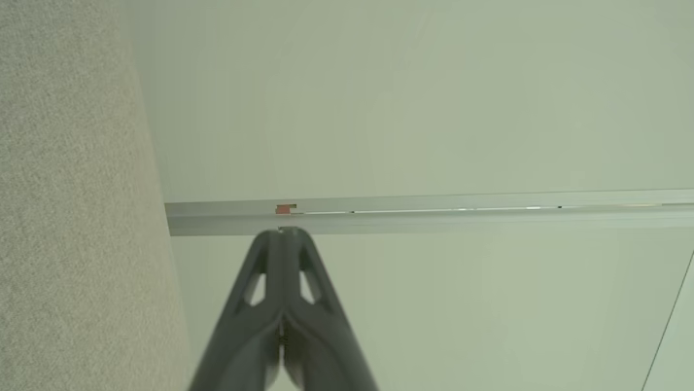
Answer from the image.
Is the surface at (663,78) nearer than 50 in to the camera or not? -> yes
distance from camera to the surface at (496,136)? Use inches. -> 32.2 in, roughly.
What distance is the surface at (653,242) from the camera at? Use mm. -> Looks like 958 mm.
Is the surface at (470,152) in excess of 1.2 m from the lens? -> no
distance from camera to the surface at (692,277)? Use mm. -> Roughly 990 mm.
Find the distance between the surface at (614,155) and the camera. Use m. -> 0.858 m, roughly.
